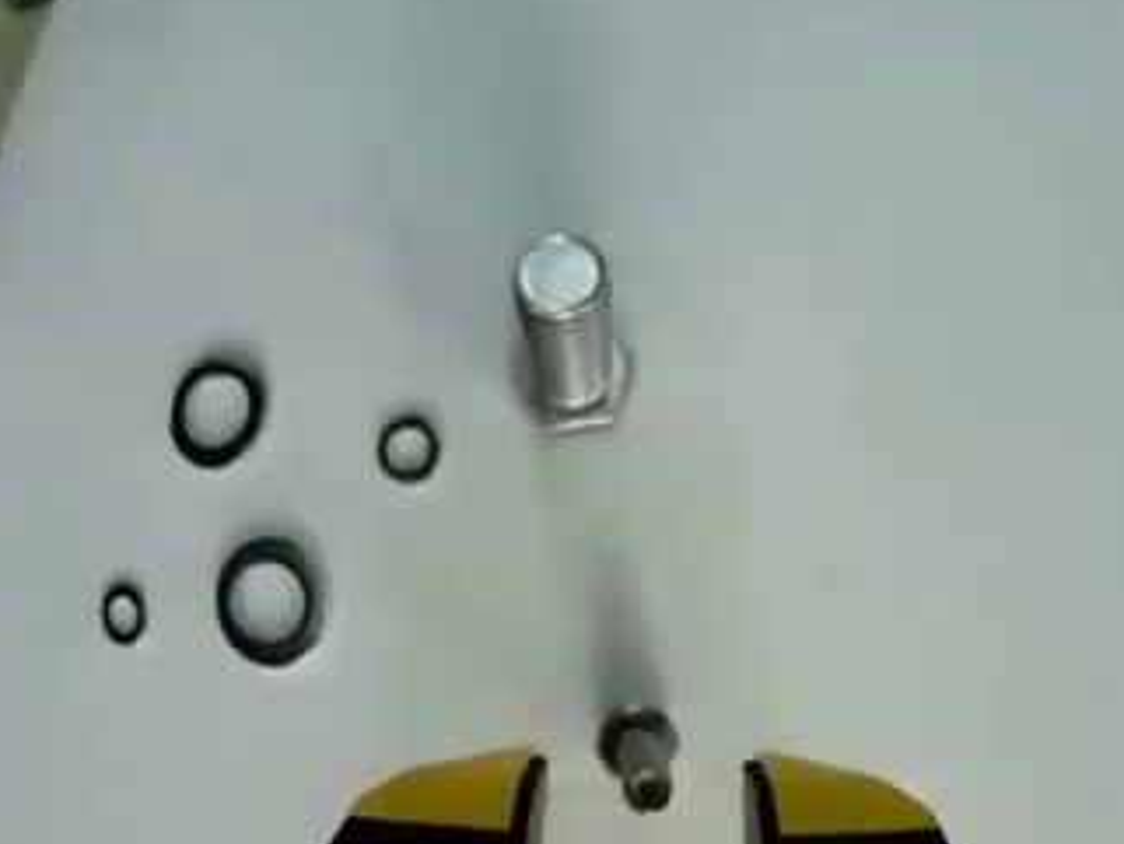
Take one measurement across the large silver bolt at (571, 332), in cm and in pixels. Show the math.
True size ≈ 1.8 cm
Opposite edges: (523, 337), (610, 329)
Size in the image = √((610 − 523)² + (337 − 329)²) = 87 px
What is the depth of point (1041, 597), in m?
0.190
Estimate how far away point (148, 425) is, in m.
0.199
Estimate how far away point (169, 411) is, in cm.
20.0
